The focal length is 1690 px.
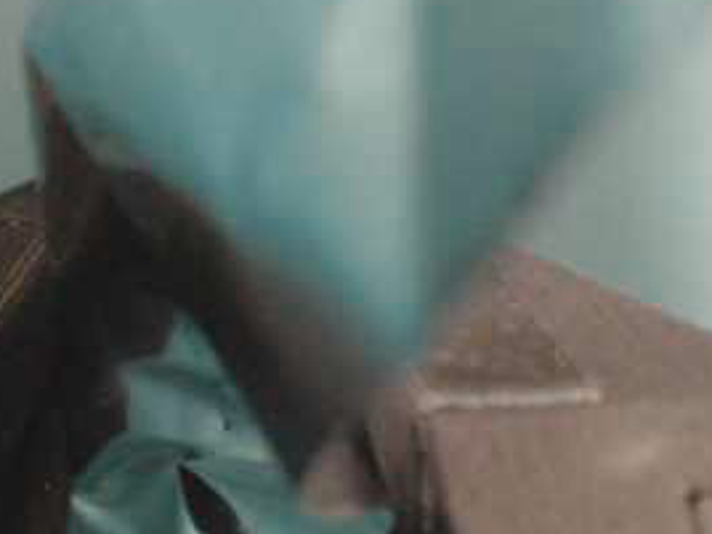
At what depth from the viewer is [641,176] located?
194 millimetres

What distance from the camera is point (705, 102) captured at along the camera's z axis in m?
0.197

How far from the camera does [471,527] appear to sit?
81mm

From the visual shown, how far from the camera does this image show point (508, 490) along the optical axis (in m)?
0.083

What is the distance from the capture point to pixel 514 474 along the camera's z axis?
8.4cm

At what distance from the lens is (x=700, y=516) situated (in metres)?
0.081

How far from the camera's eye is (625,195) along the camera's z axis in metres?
0.193

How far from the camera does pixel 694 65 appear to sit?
0.197 meters
